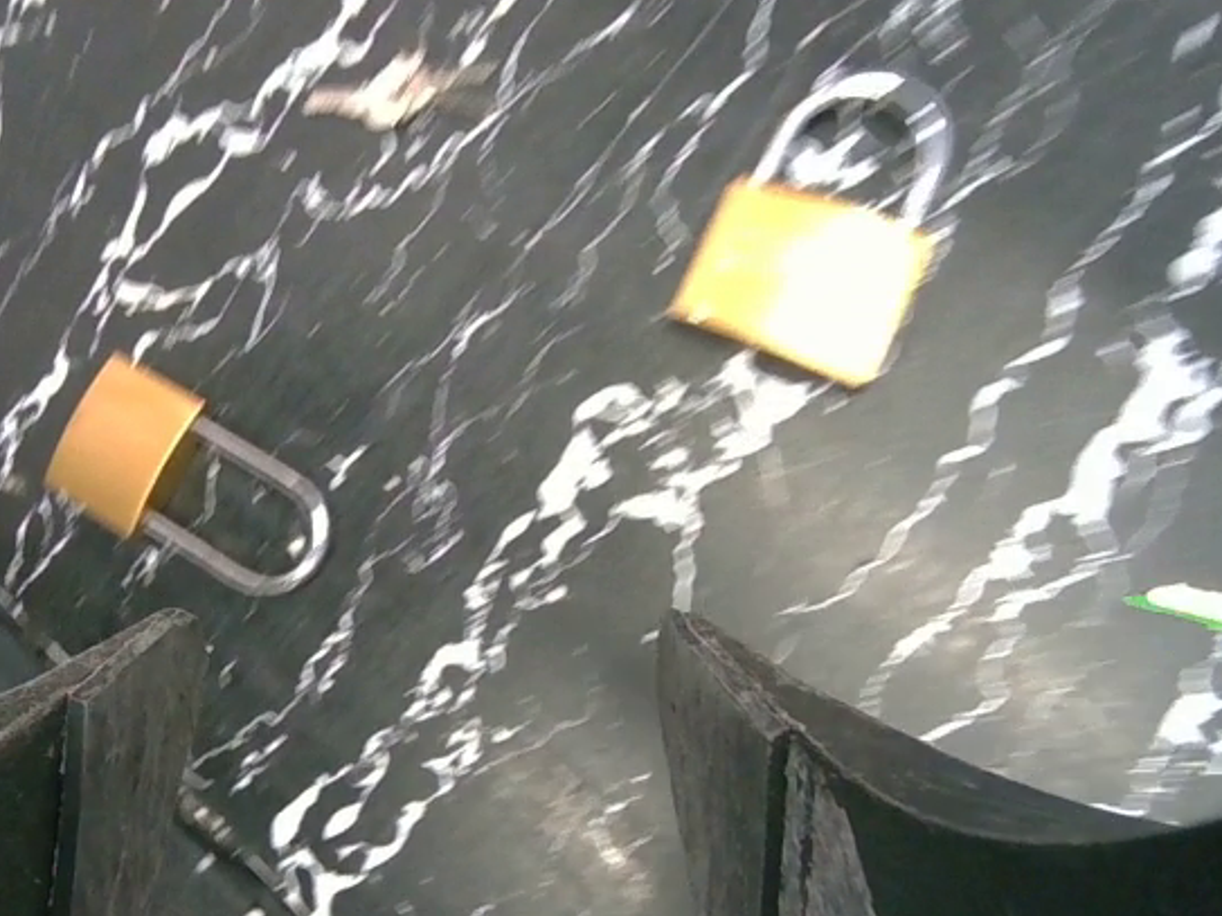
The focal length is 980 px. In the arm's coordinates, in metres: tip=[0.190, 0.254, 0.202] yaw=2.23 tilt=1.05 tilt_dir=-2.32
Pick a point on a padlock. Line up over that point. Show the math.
Padlock: pixel (806, 264)
Spot straight below the gripper: (602, 651)
Gap right in the picture ≈ 0.073 m
Gap up in the picture ≈ 0.122 m
Picture right, in the arm's axes = (cos(yaw), sin(yaw)) = (cos(2.23), sin(2.23)) = (-0.612, 0.790)
Picture up, in the arm's axes = (-sin(yaw), cos(yaw)) = (-0.790, -0.612)
Move = gap right * picture right + gap up * picture up = 0.073 * (-0.612, 0.790) + 0.122 * (-0.790, -0.612) = (-0.141, -0.017) m
New position = tip + move = (0.190, 0.254) + (-0.141, -0.017) = (0.049, 0.237) m
Distance to move = sqrt((-0.141)^2 + (-0.017)^2) = 0.142 m
Already lined up (within 0.02 m)? 0.142 >= 0.02, so no
